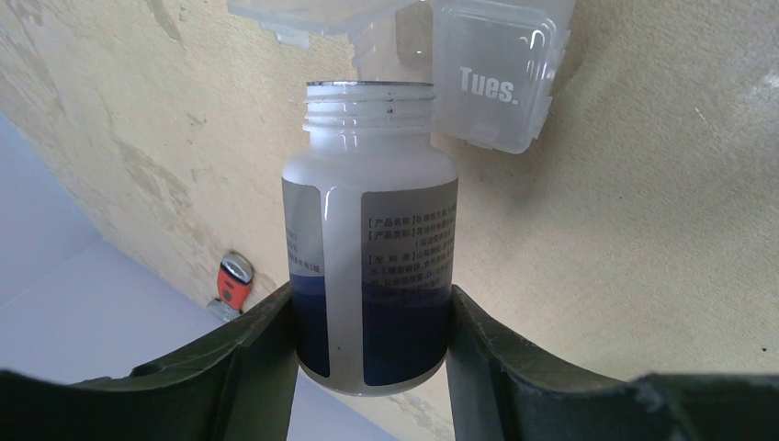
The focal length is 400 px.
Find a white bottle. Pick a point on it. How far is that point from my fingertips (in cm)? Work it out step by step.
Where the fingertips would meet: at (374, 288), depth ≈ 14.8 cm
White bottle: at (368, 184), depth ≈ 9.4 cm
Ahead = object depth − fingertip depth = 9.4 − 14.8 = -5.4 cm
Right of the fingertips ≈ 0.1 cm
Down from the fingertips ≈ -3.4 cm
Distance = √(ahead² + right² + down²) = √((-5.4)² + 0.1² + (-3.4)²) = 6.4 cm
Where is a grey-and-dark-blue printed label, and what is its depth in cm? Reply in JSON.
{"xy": [410, 216], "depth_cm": 9.7}
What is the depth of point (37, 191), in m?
0.55
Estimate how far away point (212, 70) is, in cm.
19.4
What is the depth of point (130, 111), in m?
0.27
